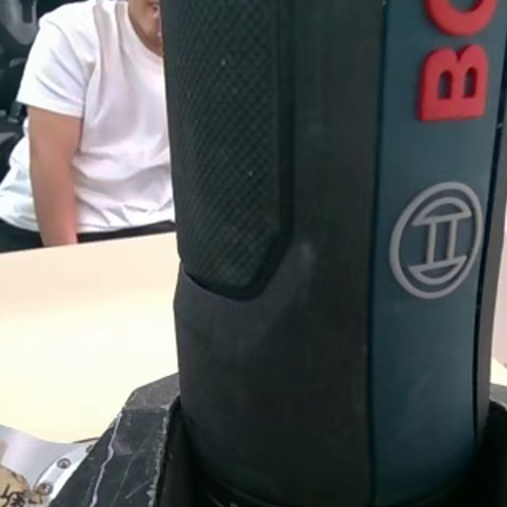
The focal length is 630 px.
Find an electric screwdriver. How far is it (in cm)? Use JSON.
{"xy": [346, 72], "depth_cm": 5.4}
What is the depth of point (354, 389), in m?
0.06
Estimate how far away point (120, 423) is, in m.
0.07
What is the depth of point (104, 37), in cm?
107.9
